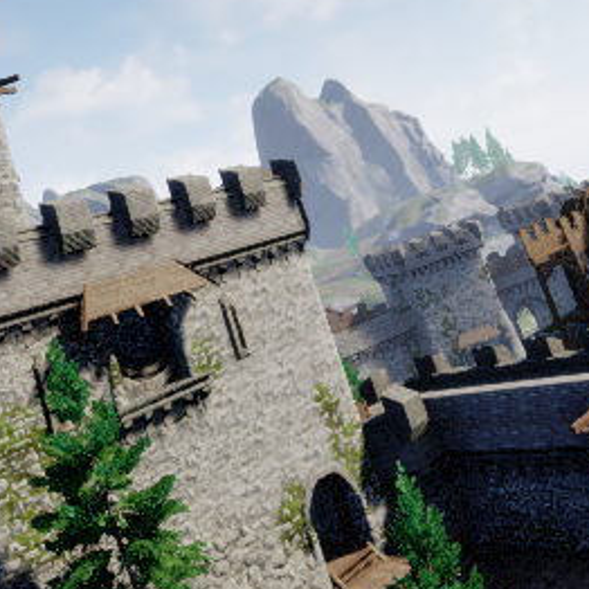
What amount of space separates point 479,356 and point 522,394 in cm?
628

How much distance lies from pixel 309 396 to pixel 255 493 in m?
4.85

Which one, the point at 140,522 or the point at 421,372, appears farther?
the point at 421,372

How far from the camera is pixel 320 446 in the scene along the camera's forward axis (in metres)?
33.9

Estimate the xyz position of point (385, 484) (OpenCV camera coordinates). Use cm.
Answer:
(405, 821, 3622)

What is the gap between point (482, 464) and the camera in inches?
1423

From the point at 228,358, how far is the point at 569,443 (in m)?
14.4

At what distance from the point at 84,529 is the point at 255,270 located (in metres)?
13.4

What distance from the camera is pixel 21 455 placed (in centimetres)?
2528

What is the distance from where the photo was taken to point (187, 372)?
98.1 feet

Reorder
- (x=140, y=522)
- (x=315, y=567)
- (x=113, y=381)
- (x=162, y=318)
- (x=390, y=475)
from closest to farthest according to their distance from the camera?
(x=140, y=522)
(x=113, y=381)
(x=162, y=318)
(x=315, y=567)
(x=390, y=475)

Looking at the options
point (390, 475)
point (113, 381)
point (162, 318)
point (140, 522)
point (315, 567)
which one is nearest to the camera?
point (140, 522)

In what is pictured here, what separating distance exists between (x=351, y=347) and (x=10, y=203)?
5530 cm

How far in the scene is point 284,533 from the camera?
31.8m

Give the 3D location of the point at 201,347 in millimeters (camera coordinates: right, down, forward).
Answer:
(-3908, 1889, 30604)

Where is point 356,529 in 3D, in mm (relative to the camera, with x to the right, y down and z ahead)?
(2580, 9796, 35083)

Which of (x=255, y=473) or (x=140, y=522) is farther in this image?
(x=255, y=473)

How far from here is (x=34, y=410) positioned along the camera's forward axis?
2575 centimetres

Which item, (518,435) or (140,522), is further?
(518,435)

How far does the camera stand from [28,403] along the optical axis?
25639mm

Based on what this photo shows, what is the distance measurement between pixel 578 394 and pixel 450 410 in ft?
21.4

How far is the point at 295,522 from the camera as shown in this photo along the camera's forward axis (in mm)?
32261

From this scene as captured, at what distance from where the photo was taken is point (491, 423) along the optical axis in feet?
114
